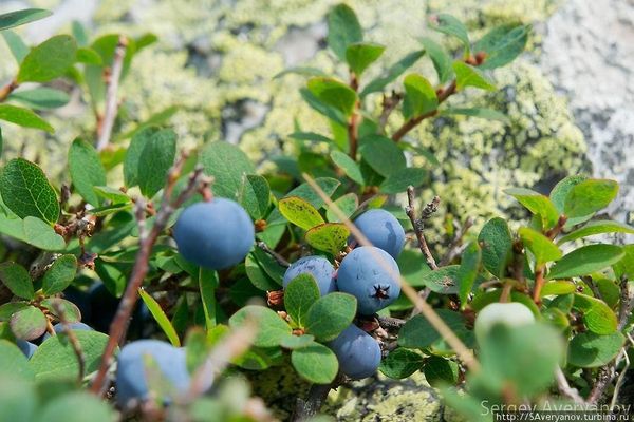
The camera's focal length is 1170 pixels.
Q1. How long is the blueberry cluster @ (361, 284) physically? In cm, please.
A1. approximately 2.3 cm

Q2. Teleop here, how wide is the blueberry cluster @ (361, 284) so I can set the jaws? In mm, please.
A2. approximately 16 mm

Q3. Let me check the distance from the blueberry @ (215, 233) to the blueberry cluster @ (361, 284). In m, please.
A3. approximately 0.025 m

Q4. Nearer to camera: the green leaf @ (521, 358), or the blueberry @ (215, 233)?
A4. the green leaf

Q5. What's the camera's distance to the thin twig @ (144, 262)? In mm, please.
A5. approximately 135 mm

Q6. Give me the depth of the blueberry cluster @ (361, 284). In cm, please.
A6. approximately 15.9 cm

